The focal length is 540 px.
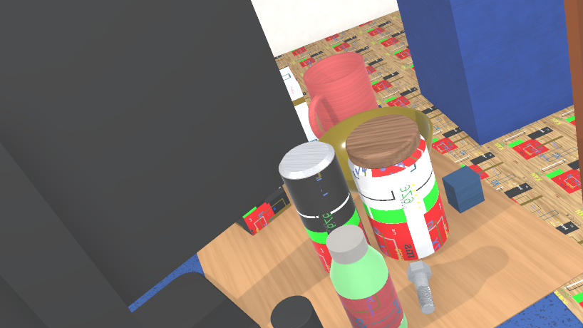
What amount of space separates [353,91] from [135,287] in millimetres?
363

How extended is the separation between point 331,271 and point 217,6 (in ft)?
0.799

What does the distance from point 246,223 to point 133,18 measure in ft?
0.933

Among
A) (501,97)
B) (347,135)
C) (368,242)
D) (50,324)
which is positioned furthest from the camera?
(501,97)

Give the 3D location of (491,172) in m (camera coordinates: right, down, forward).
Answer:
(0.623, 0.026, 1.698)

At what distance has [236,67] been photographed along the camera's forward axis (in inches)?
19.44

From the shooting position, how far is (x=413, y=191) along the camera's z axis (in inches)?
18.61

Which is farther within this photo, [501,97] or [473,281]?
[501,97]

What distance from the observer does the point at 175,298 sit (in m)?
0.585

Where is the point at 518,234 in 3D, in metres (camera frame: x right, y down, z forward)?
(0.210, 0.065, 0.503)

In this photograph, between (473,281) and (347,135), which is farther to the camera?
(347,135)

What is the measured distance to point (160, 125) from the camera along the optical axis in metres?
0.464

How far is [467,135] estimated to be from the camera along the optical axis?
189.7 centimetres

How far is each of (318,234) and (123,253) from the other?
17.5cm

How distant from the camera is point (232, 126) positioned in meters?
0.507

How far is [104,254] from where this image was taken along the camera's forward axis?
463 millimetres

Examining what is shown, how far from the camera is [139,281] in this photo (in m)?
0.489
